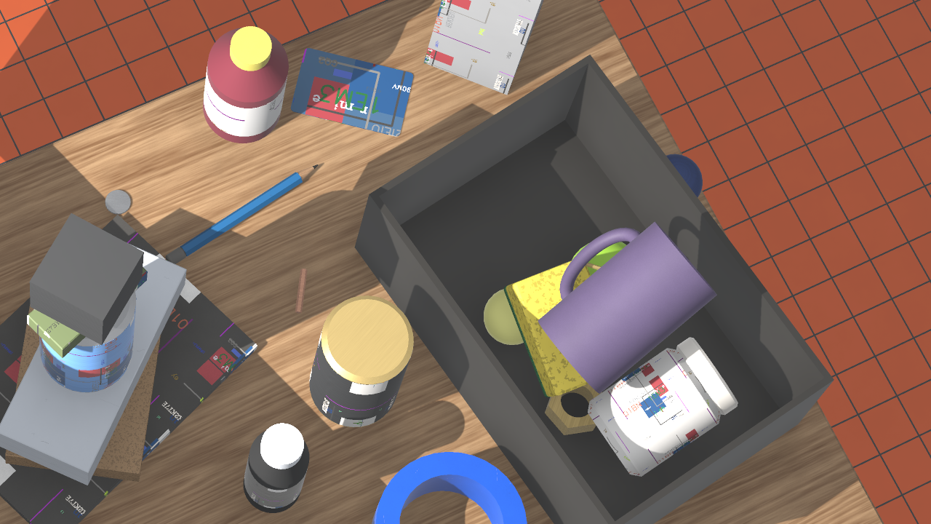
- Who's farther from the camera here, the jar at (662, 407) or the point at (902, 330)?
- The point at (902, 330) is further.
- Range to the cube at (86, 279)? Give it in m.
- Maybe 2.1 metres.
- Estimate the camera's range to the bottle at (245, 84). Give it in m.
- It's roughly 2.3 metres from the lens.
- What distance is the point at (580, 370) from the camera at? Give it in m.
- Roughly 2.3 metres from the viewpoint.
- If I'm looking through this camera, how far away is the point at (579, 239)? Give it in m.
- Its depth is about 2.4 metres.
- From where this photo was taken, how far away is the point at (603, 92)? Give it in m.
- That's 2.4 metres.
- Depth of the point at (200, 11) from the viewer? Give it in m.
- Estimated at 3.4 metres.
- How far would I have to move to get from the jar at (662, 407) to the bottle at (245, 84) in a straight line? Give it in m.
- Roughly 0.4 metres in a straight line.
